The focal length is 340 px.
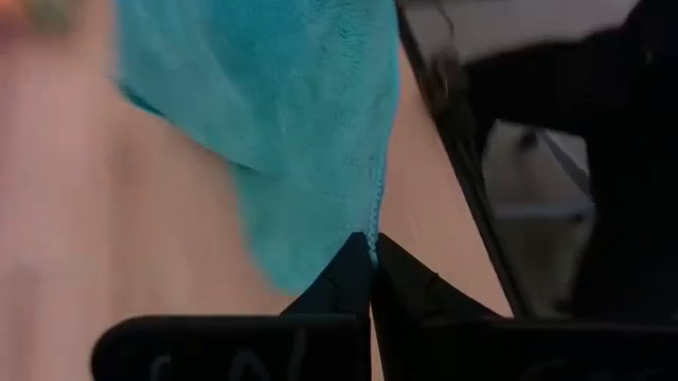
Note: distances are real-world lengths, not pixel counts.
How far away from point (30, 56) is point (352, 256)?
49.3cm

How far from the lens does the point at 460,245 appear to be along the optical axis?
1.071 ft

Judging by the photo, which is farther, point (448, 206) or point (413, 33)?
point (413, 33)

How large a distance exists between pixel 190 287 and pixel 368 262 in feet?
0.866

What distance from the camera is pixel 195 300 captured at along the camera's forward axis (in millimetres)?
294

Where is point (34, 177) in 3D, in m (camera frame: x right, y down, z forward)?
(-0.298, -0.016, 0.328)

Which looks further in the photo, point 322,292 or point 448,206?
point 448,206

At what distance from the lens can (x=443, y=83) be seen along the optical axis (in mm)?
342

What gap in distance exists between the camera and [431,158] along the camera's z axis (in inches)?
14.20

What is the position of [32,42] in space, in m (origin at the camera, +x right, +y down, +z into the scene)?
(-0.356, -0.173, 0.391)

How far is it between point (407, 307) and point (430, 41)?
0.424 meters

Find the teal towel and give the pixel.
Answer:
[286,116]

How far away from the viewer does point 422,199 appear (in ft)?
1.123

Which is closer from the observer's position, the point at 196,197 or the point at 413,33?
the point at 196,197

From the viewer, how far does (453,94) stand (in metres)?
0.340

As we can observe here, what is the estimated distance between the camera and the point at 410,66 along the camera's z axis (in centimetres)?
40.6

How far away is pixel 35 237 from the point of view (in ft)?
1.006

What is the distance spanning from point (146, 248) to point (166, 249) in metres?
0.018
